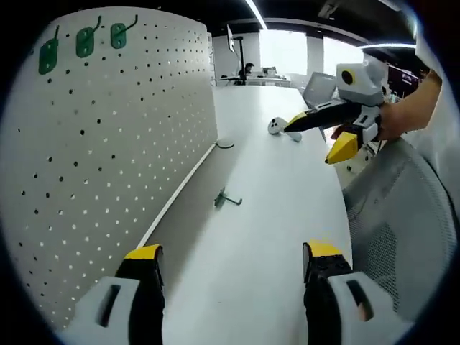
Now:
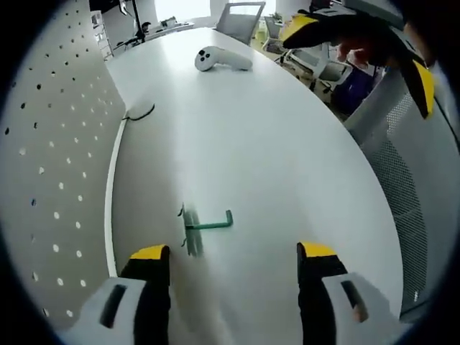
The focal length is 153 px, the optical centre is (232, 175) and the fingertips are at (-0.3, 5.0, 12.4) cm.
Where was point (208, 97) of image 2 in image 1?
[265, 151]
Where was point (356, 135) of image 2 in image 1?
[349, 199]
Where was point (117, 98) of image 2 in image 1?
[213, 120]
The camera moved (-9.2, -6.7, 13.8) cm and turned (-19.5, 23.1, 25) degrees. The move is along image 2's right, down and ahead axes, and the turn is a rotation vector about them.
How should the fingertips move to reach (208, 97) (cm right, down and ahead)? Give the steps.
In image 1: (265, 151)
Lens distortion: too large to triangulate
Estimated depth ≈ 22.2 cm
Right of the camera ≈ -3.9 cm
Down from the camera ≈ -12.7 cm
From the fingertips = (right, down, depth) - fingertips = (-3.9, -12.7, 22.2) - (-0.3, 5.0, 12.4) = (-3.6, -17.7, 9.8) cm
Would closing now pinch that exact spot? no
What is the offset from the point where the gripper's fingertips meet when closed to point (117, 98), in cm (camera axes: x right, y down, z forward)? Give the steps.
In image 1: (213, 120)
Lens distortion: too large to triangulate
Estimated depth ≈ 17.6 cm
Right of the camera ≈ -19.2 cm
Down from the camera ≈ -13.0 cm
From the fingertips = (right, down, depth) - fingertips = (-19.2, -13.0, 17.6) - (-0.3, 5.0, 12.4) = (-18.9, -18.0, 5.2) cm
Would closing now pinch that exact spot? no
